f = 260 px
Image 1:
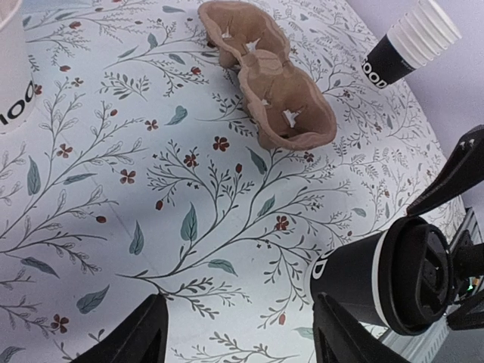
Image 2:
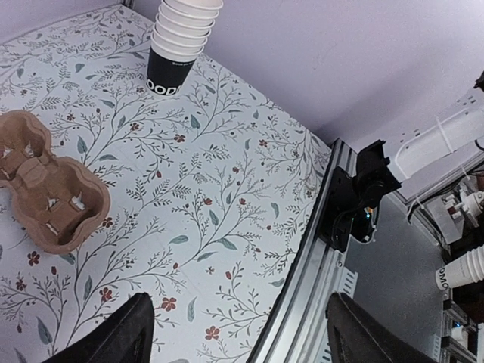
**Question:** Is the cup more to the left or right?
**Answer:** Left

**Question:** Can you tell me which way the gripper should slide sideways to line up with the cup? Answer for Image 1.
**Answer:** Right

